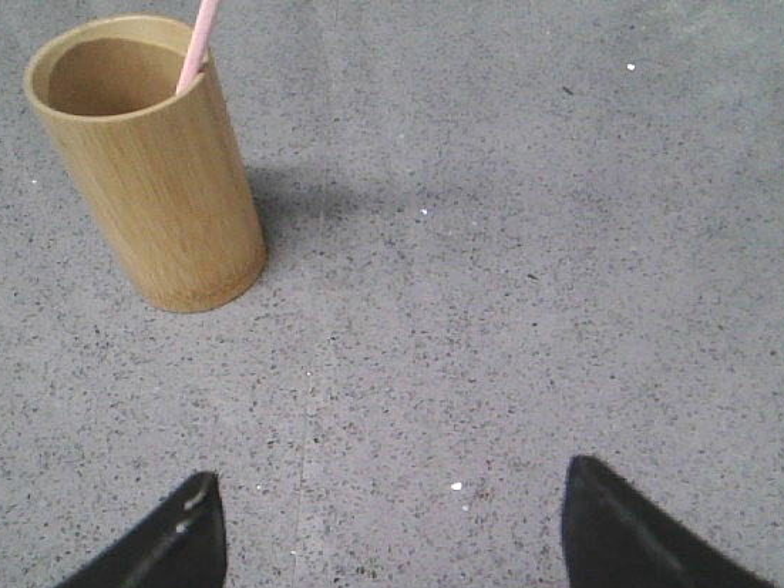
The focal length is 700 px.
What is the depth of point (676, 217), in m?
0.416
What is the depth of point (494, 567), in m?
0.298
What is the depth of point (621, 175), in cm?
44.0
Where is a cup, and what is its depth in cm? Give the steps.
Location: (151, 153)
Edge pixels: (86, 200), (229, 121)
Apparent span = √((229 - 86)² + (200 - 121)²) = 163 px
Actual span ≈ 7.5 cm
Distance from the camera = focal length · actual span / apparent span = 700 · 7.5 / 163 = 32.2 cm
